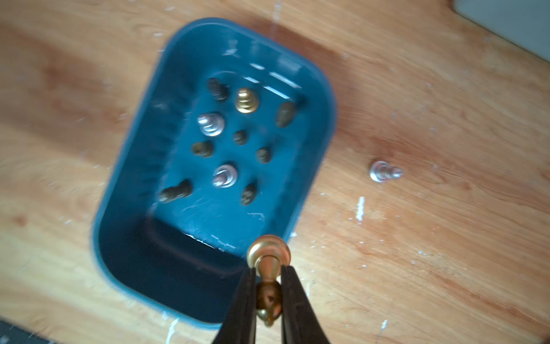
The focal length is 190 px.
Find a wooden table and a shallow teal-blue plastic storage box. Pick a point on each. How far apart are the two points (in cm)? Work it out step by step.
Wooden table: at (446, 238), depth ≈ 24.3 cm
Shallow teal-blue plastic storage box: at (125, 184), depth ≈ 18.6 cm
Difference across the image ≈ 37.0 cm
Depth difference = 24.3 - 18.6 = 5.7 cm
Distance = sqrt(difference across the image^2 + depth difference^2) = sqrt(37.0^2 + 5.7^2) = 37.4 cm
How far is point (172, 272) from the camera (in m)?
0.213
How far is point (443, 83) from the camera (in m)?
0.237
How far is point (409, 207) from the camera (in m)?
0.241
